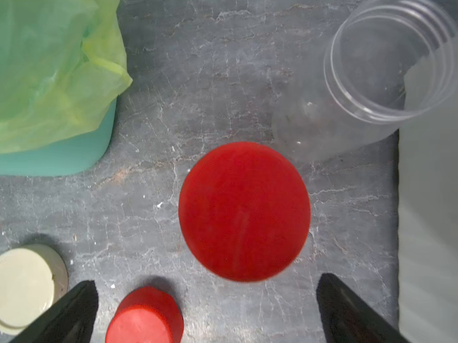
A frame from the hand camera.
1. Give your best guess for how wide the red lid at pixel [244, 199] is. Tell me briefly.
6.4 cm
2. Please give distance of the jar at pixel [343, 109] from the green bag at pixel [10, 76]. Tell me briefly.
Roughly 16.9 cm.
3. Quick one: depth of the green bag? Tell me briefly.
It's 10.0 cm away.
